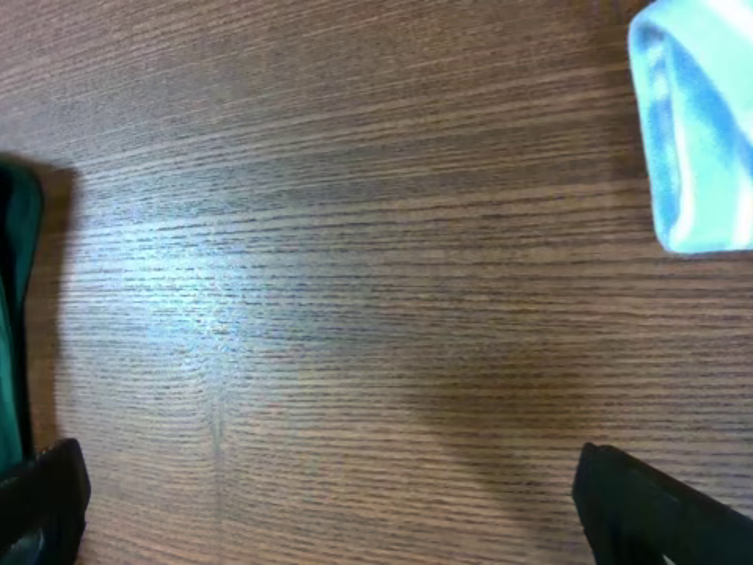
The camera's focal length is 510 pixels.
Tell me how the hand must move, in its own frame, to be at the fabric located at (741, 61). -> Right 71mm, up 69mm, forward 26mm.
